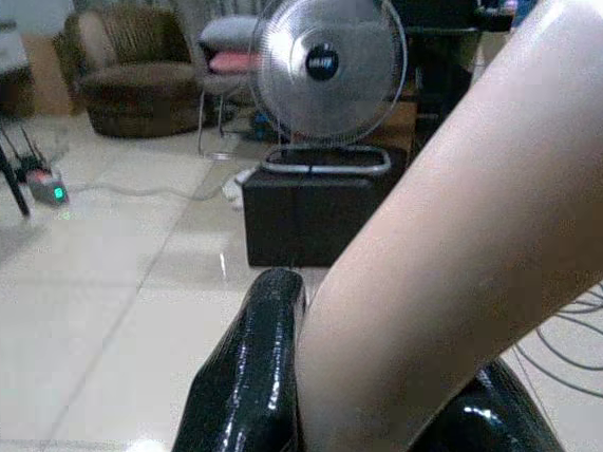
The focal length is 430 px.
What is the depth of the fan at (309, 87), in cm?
114.5
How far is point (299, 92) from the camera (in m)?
1.132
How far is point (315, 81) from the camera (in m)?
1.116
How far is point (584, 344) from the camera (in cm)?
102.7
